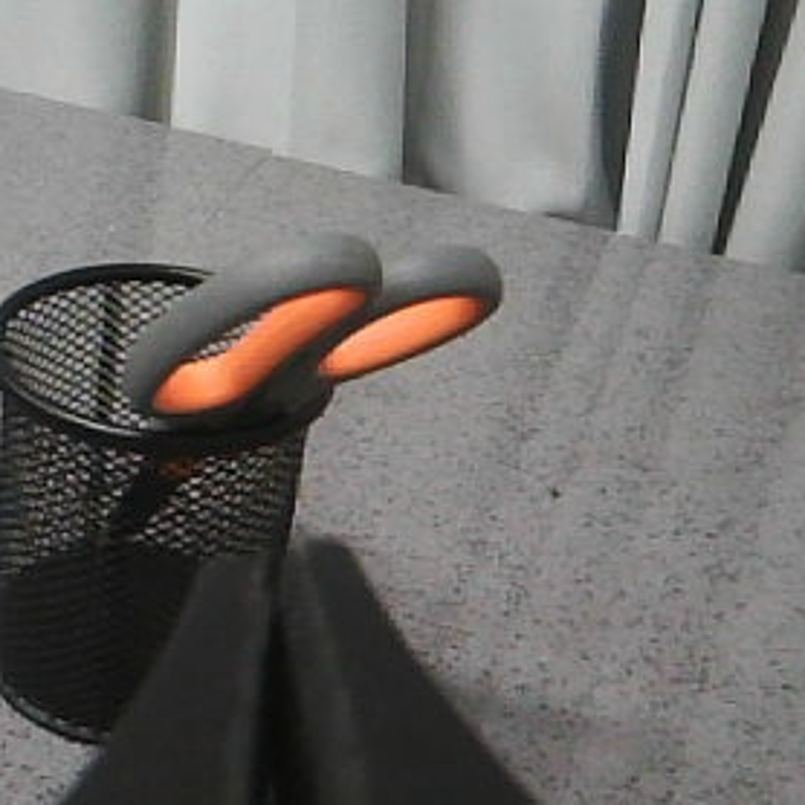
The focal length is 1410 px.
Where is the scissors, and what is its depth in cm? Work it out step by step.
Position in the image: (325, 314)
Opposite edges: (130, 398), (468, 246)
Apparent span = sqrt((468 - 130)^2 + (398 - 246)^2) = 371 px
Real span: about 8.0 cm
Distance from the camera = focal length * real span / apparent span = 1410 * 8.0 / 371 = 30.4 cm
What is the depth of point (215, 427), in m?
0.325
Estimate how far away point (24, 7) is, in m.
0.763
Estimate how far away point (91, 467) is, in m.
0.328
